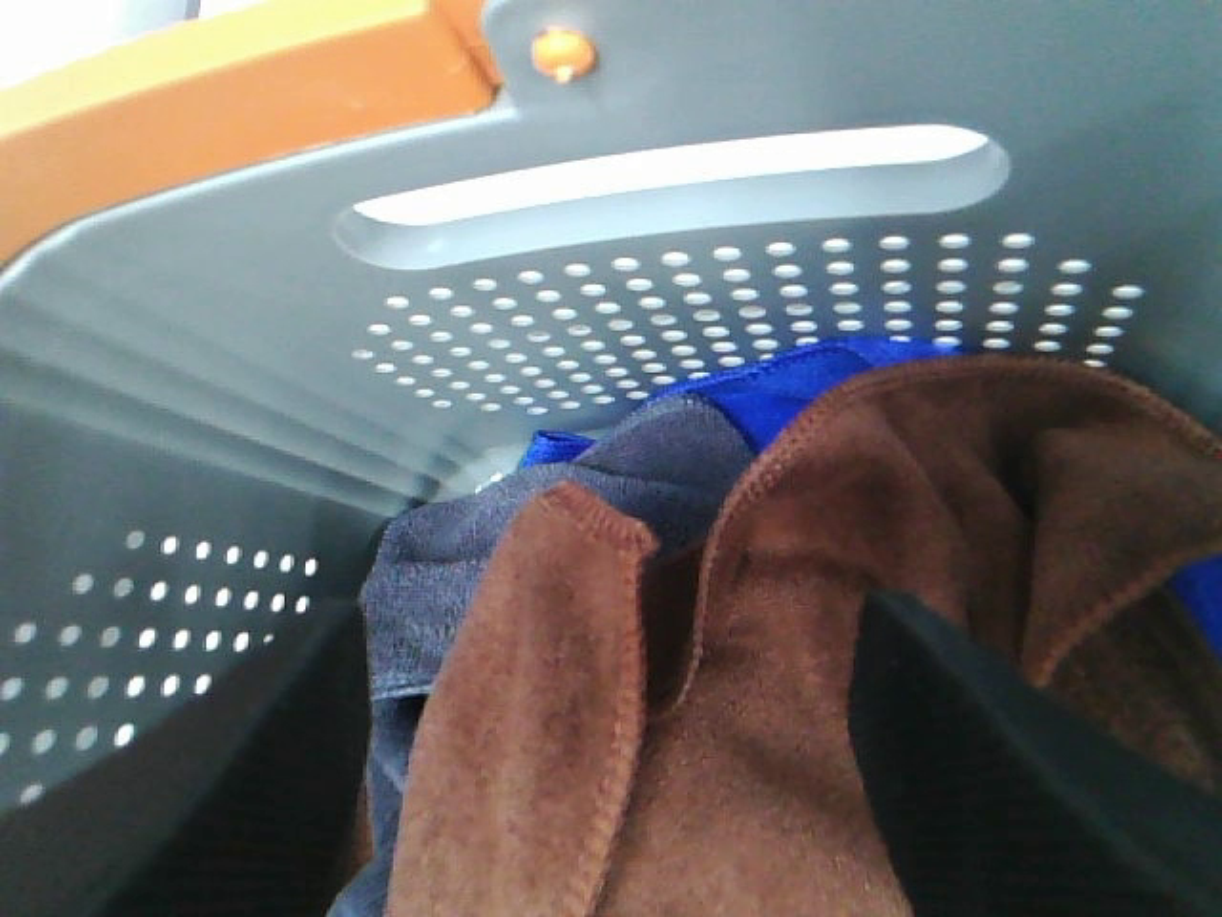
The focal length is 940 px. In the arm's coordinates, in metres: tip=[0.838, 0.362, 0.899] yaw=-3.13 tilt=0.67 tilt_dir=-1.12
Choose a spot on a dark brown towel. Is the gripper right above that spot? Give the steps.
Dark brown towel: at (1028, 495)
Where the gripper would land: (721, 659)
Offset right in the picture ~ 0.062 m
Offset up in the picture ~ 0.034 m
Picture right, in the arm's axes = (cos(yaw), sin(yaw)) = (cos(-3.13), sin(-3.13)) = (-1.000, -0.012)
Picture up, in the arm's axes = (-sin(yaw), cos(yaw)) = (0.012, -1.000)
Move = offset right * picture right + offset up * picture up = 0.062 * (-1.000, -0.012) + 0.034 * (0.012, -1.000) = (-0.062, -0.035) m
Target = tip + move = (0.838, 0.362) + (-0.062, -0.035) = (0.776, 0.327) m
Length of the move = sqrt((-0.062)**2 + (-0.035)**2) = 0.071 m
Lined up (within 0.02 m)? 0.071 >= 0.02, so no
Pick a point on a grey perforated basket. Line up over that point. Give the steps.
Grey perforated basket: at (249, 367)
Where the gripper would land: (721, 659)
Offset right in the picture ~ -0.104 m
Offset up in the picture ~ 0.063 m
Picture right, in the arm's axes = (cos(yaw), sin(yaw)) = (cos(-3.13), sin(-3.13)) = (-1.000, -0.012)
Picture up, in the arm's axes = (-sin(yaw), cos(yaw)) = (0.012, -1.000)
Move = offset right * picture right + offset up * picture up = -0.104 * (-1.000, -0.012) + 0.063 * (0.012, -1.000) = (0.105, -0.062) m
Target = tip + move = (0.838, 0.362) + (0.105, -0.062) = (0.943, 0.300) m
Length of the move = sqrt(0.105**2 + (-0.062)**2) = 0.122 m
Lined up to begin with (within 0.02 m)? 0.122 >= 0.02, so no
